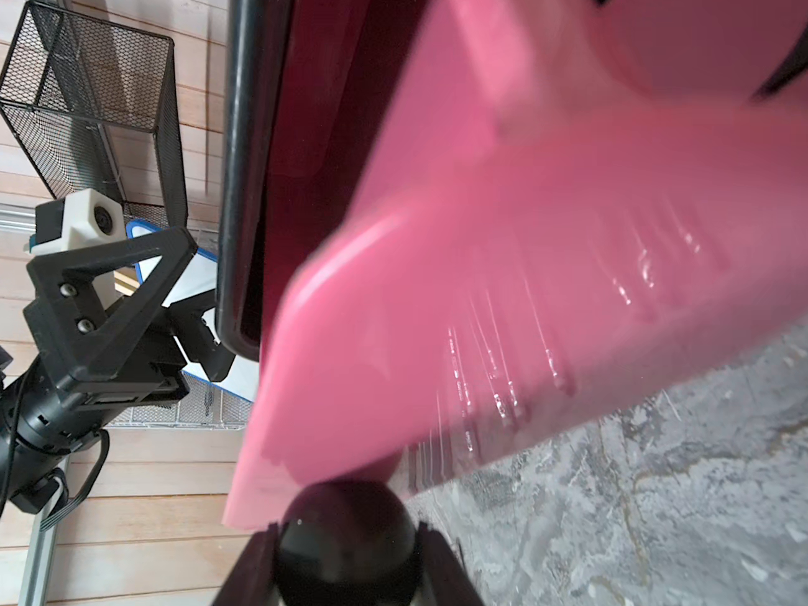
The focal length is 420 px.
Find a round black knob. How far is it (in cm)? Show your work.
Pixel: (346, 564)
Endpoints: (275, 564), (418, 564)
Size in the image = 418 - 275 = 143 px
Real size: about 2.8 cm
Depth = focal length * real size / size in the image = 420 * 2.8 / 143 = 8.2 cm
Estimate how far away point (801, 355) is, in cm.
14.0
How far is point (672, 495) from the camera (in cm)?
17.6
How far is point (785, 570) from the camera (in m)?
0.141
